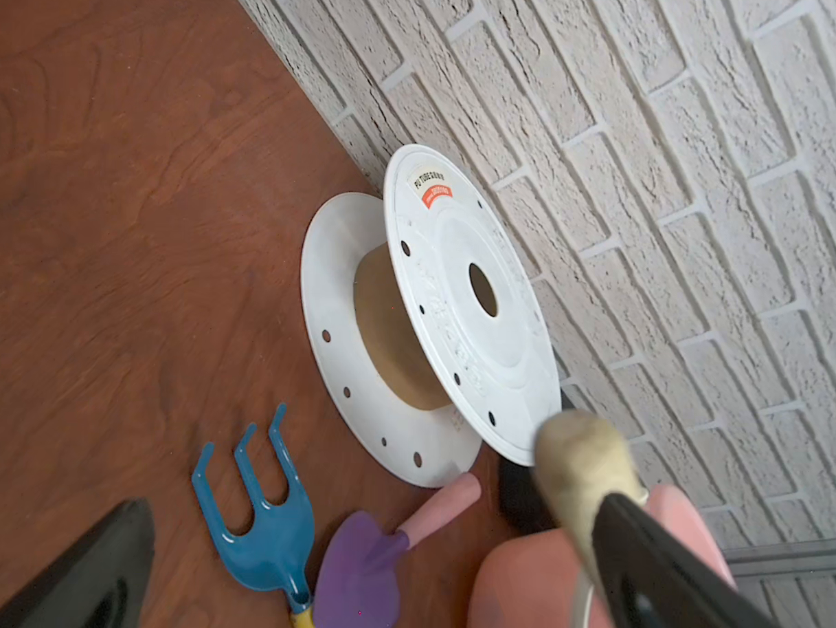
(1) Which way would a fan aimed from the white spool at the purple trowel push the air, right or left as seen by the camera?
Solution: Left
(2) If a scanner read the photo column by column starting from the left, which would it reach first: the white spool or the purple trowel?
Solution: The purple trowel
